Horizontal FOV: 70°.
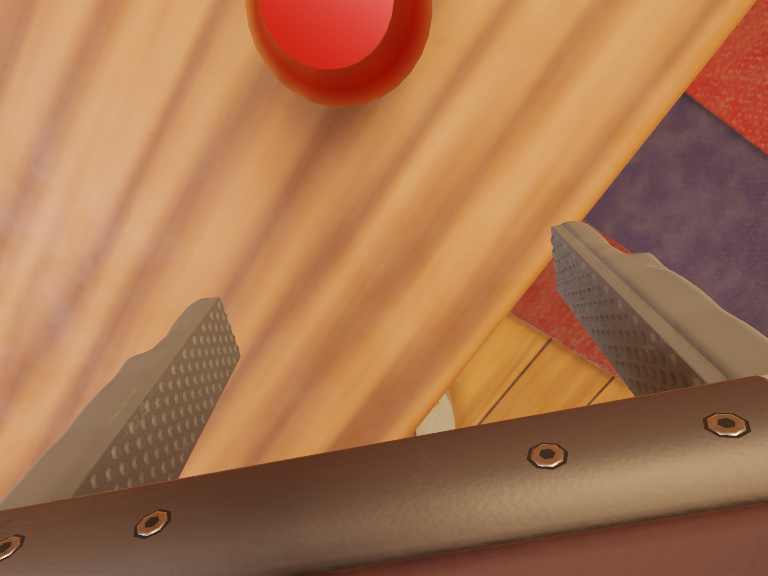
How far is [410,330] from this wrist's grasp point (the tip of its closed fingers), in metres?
0.241

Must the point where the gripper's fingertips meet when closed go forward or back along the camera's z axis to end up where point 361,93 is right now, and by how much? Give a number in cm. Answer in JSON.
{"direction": "forward", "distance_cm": 4.0}

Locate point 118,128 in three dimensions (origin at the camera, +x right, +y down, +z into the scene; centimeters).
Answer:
(-17.8, -10.7, 36.9)

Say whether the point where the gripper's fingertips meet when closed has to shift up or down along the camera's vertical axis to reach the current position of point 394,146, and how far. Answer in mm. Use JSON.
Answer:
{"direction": "up", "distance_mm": 97}

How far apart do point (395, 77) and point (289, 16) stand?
57mm

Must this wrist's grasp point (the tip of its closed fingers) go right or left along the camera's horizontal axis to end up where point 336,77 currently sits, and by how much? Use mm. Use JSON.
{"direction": "left", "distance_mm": 19}

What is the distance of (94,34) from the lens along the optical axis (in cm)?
34.7

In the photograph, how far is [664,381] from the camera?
106 millimetres

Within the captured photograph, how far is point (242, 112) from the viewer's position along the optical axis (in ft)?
1.196

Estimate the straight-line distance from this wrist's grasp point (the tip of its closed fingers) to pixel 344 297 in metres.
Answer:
0.231

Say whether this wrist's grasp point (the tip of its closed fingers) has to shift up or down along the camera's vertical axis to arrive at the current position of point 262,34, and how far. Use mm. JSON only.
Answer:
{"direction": "up", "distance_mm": 99}

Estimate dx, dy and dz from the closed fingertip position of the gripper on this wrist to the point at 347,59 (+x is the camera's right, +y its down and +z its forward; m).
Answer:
(-0.014, -0.079, 0.001)

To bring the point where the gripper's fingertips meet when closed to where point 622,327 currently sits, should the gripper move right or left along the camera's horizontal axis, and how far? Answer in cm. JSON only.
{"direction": "right", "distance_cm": 5.3}

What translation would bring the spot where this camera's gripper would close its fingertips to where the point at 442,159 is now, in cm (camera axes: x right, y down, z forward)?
(3.8, -8.9, 18.9)

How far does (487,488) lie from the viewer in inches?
2.50

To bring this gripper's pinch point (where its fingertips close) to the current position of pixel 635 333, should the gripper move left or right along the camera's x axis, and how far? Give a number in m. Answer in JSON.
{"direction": "right", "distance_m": 0.052}

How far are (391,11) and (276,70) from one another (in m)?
0.065

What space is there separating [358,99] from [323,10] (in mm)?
52

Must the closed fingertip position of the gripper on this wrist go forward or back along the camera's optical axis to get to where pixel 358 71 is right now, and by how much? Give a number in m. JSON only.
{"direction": "forward", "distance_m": 0.023}

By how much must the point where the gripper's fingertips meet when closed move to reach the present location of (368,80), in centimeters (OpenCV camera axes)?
(-0.7, -8.3, 3.1)
